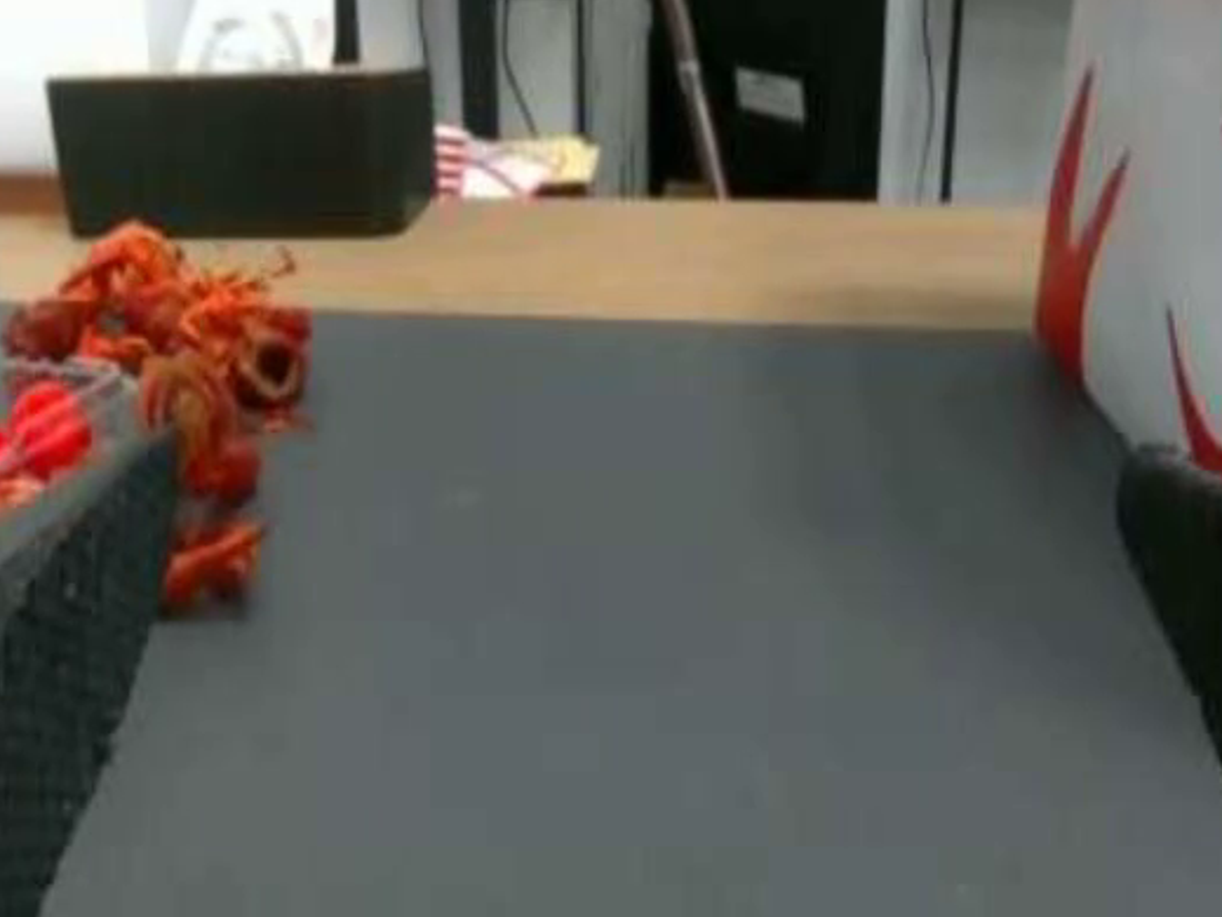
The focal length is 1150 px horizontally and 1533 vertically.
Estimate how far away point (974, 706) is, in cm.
30.3
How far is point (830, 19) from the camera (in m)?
2.492
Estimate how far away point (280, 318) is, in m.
0.511
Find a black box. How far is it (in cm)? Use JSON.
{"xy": [179, 151], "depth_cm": 73.7}
